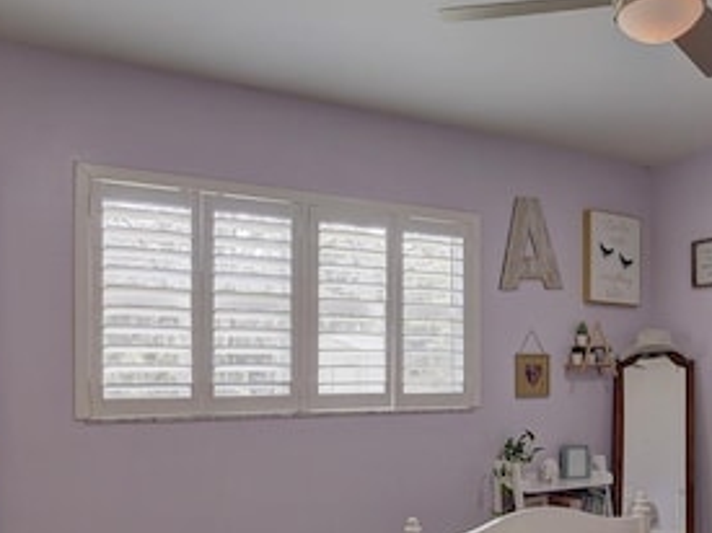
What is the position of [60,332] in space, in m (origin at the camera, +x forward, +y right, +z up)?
(2.91, -1.14, -0.27)

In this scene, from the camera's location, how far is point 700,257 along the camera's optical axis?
13.8ft

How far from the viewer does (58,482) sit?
111 inches

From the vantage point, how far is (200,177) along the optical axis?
325 cm

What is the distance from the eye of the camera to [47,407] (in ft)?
9.34

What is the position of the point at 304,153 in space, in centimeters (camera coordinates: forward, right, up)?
(351, -23, 50)

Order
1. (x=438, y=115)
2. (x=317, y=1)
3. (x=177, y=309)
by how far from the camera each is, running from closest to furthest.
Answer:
(x=317, y=1)
(x=177, y=309)
(x=438, y=115)

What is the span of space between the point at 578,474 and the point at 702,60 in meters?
2.40

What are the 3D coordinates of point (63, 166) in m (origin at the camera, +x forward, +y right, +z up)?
(3.02, -1.14, 0.37)

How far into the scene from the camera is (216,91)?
3.35m

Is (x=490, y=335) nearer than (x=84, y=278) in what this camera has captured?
No

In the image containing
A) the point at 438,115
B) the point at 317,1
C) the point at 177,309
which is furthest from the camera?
the point at 438,115

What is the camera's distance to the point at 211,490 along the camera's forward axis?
10.1ft

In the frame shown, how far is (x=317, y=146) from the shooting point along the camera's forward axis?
3.55 meters

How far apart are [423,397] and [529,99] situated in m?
1.49

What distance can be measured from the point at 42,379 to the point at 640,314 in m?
3.33

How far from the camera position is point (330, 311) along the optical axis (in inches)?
137

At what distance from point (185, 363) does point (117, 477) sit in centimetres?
53

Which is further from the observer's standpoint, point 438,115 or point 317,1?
point 438,115

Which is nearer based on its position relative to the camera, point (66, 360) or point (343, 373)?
point (66, 360)

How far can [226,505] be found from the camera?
3104 millimetres

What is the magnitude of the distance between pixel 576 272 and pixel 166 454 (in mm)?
2463

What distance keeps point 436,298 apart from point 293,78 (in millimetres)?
1249
